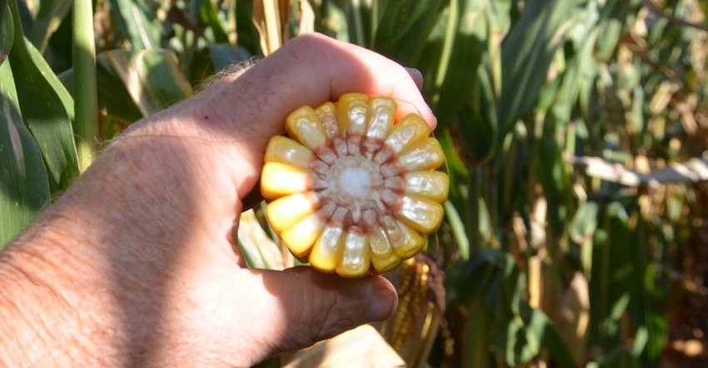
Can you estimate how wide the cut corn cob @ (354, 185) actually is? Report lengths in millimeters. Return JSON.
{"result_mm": 50}
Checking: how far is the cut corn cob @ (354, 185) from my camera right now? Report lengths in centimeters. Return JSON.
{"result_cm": 26.5}
